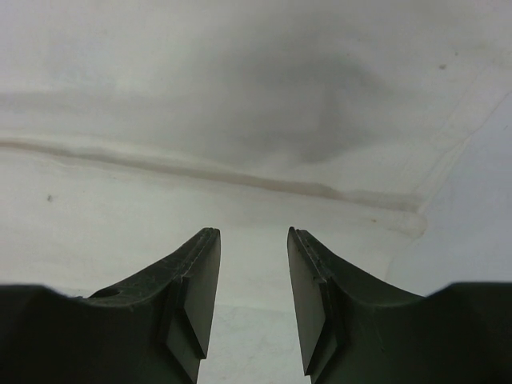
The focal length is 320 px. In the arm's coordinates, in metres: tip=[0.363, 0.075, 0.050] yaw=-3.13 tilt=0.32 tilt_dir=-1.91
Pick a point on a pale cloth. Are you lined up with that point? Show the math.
Pale cloth: pixel (240, 104)
Spot straight below the gripper: (240, 182)
Gap right in the image ≈ 0.001 m
Gap up in the image ≈ 0.046 m
Image right, in the arm's axes = (cos(yaw), sin(yaw)) = (cos(-3.13), sin(-3.13)) = (-1.000, -0.012)
Image up, in the arm's axes = (-sin(yaw), cos(yaw)) = (0.012, -1.000)
Move = gap right * image right + gap up * image up = 0.001 * (-1.000, -0.012) + 0.046 * (0.012, -1.000) = (0.000, -0.046) m
Goal = tip + move = (0.363, 0.075) + (0.000, -0.046) = (0.363, 0.029) m
Length of the move = sqrt(0.000^2 + (-0.046)^2) = 0.046 m
Lined up (within 0.02 m)? 0.046 >= 0.02, so no
